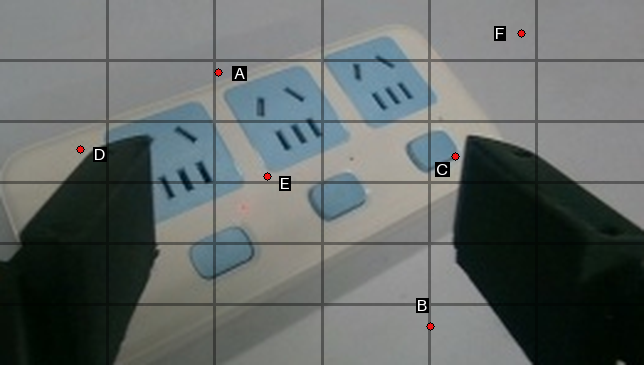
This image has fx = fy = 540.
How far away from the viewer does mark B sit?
Roughly 201 mm
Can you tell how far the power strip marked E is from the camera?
Roughly 171 mm
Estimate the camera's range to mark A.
Roughly 220 mm
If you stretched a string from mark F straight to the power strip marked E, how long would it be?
Roughly 182 mm
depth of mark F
Roughly 284 mm
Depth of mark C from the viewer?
Roughly 198 mm
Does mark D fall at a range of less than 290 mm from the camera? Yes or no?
Yes
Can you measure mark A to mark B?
Roughly 128 mm
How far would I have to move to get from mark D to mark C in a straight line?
Roughly 128 mm
